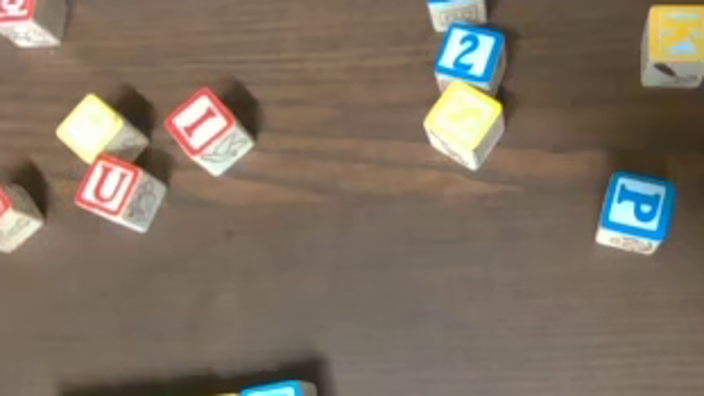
Picture a shutter sliding down over the image from the top. Which gets covered first: the blue-framed cube at [634, 225] or the yellow cube at [462, 123]?
A: the yellow cube
B: the blue-framed cube
A
If the image were flipped so that up becomes down, which side of the blue-framed cube at [634, 225] would the yellow cube at [462, 123] be on, left or right?
A: right
B: left
B
Rotate the picture 90 degrees anticlockwise: which edge, top or bottom, is the blue-framed cube at [634, 225] now closer to?
A: bottom
B: top
B
Rotating the image by a full turn, which half holds the yellow cube at [462, 123], left or right?
A: right
B: left
A
